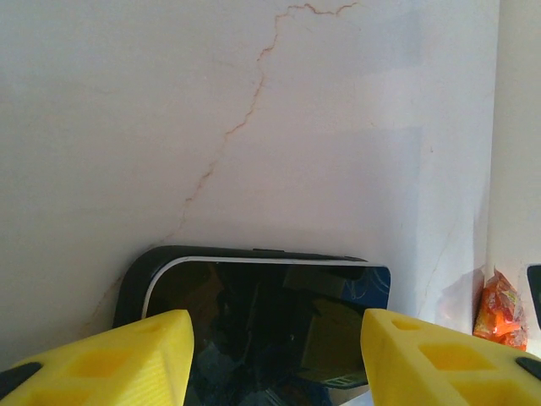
Of the two, the spot at pixel (371, 103) and the spot at pixel (240, 355), the farther is the spot at pixel (371, 103).
The depth of the spot at pixel (474, 362) is 66 mm.
A straight line from the spot at pixel (241, 386) to the spot at pixel (240, 355) would be 12 mm long.
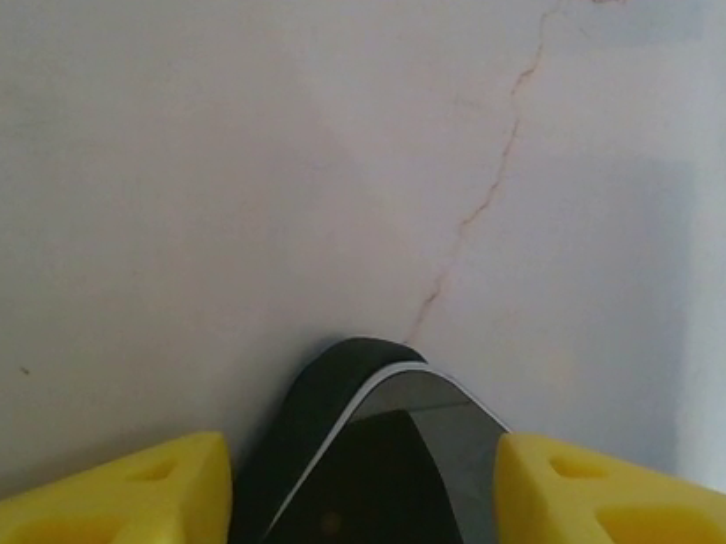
Of the two, the spot at pixel (605, 87) and the spot at pixel (259, 206), the farther is the spot at pixel (605, 87).
The depth of the spot at pixel (499, 32) is 145 mm.
A straight line from the spot at pixel (518, 481) to the spot at pixel (259, 206) would be 52 mm long.
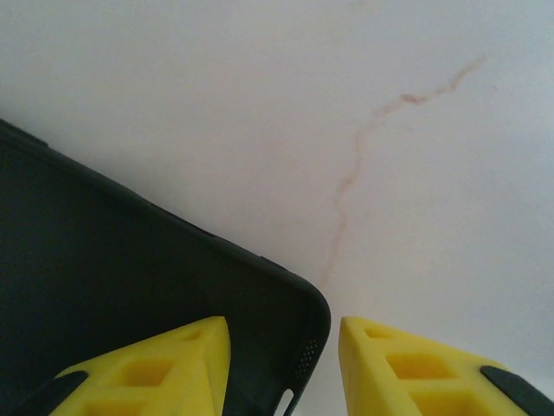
Of the two, the spot at pixel (346, 139) and the spot at pixel (93, 361), the farther is the spot at pixel (346, 139).
The depth of the spot at pixel (454, 361) is 66 mm.
A straight line from the spot at pixel (203, 156) to the spot at pixel (346, 139) would be 46 mm long.
